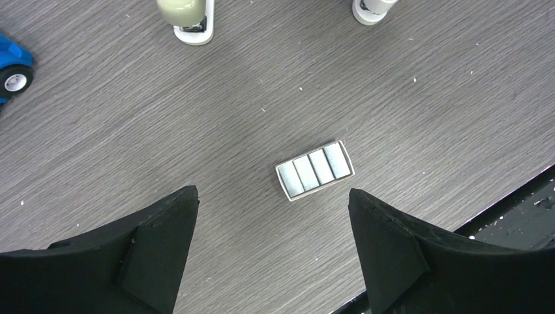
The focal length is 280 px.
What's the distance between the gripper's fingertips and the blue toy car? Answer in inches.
8.1
